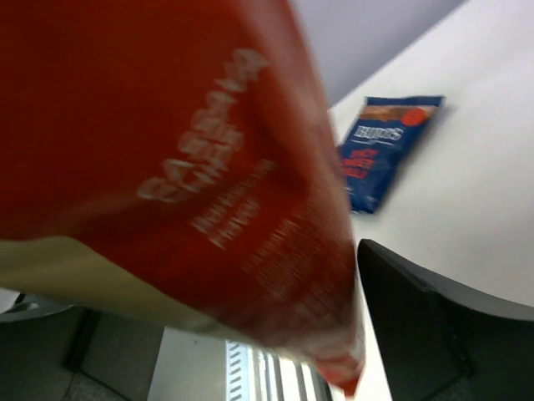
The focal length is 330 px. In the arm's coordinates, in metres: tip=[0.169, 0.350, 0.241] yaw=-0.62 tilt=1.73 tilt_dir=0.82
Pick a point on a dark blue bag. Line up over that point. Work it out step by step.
Dark blue bag: at (388, 127)
Where the gripper would land: (444, 400)
Offset right in the picture ≈ 0.074 m (as if seen from straight overhead; perspective puts the point's pixel left of the landing spot)
Offset up in the picture ≈ 0.320 m
Picture right, in the arm's axes = (cos(yaw), sin(yaw)) = (cos(-0.62), sin(-0.62)) = (0.814, -0.581)
Picture up, in the arm's axes = (-sin(yaw), cos(yaw)) = (0.581, 0.814)
Move = offset right · picture right + offset up · picture up = 0.074 · (0.814, -0.581) + 0.320 · (0.581, 0.814) = (0.246, 0.217) m
Target = tip + move = (0.169, 0.350) + (0.246, 0.217) = (0.415, 0.567) m
Distance to move = √(0.246² + 0.217²) = 0.328 m
Already lined up (within 0.02 m)? 0.328 ≥ 0.02, so no
